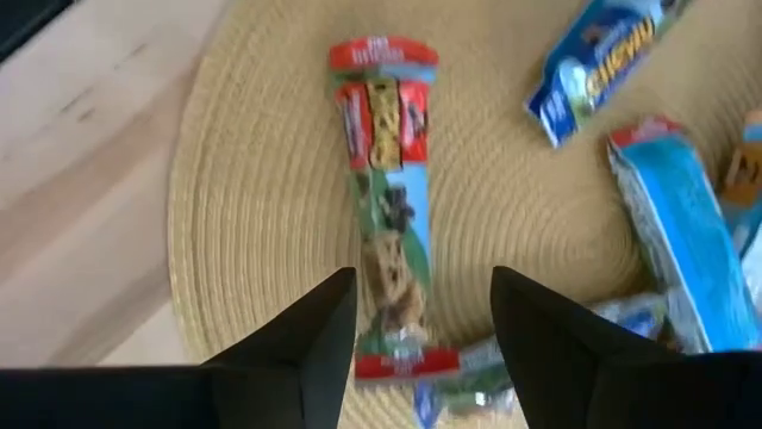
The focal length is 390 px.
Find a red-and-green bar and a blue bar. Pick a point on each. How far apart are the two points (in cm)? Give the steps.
Red-and-green bar: pixel (387, 204), depth ≈ 13.8 cm
Blue bar: pixel (597, 66), depth ≈ 14.6 cm
Offset across the image ≈ 9.6 cm
Depth offset = 14.6 - 13.8 = 0.8 cm
Distance = √(offset across the image² + depth offset²) = √(9.6² + 0.8²) = 9.6 cm
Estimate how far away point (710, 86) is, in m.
0.18
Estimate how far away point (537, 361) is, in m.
0.08
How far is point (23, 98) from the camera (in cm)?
12.7
